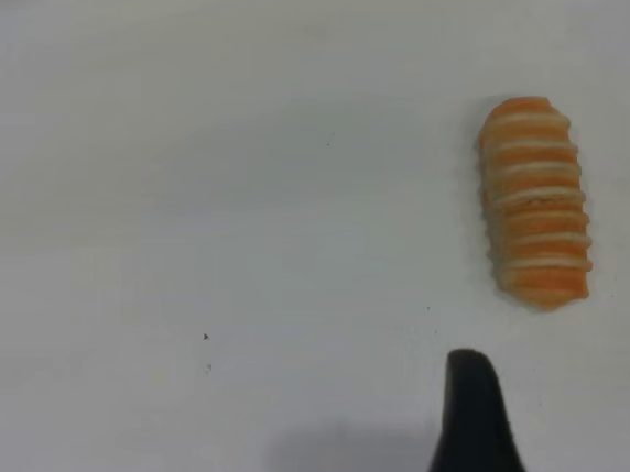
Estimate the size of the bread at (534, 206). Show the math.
True size ≈ 14.9 cm
Edge pixels: (516, 97), (551, 310)
Apparent size = √((551 − 516)² + (310 − 97)²) = 216 px
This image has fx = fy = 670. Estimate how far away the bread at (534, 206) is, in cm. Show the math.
Distance from the camera = focal length × true size / apparent size = 670 × 14.9 / 216 = 46.2 cm
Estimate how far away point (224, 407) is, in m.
0.451
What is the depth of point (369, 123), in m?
0.504
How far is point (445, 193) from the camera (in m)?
0.487
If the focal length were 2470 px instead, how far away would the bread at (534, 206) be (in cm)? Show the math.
Distance from the camera = focal length × true size / apparent size = 2470 × 14.9 / 216 = 170.4 cm
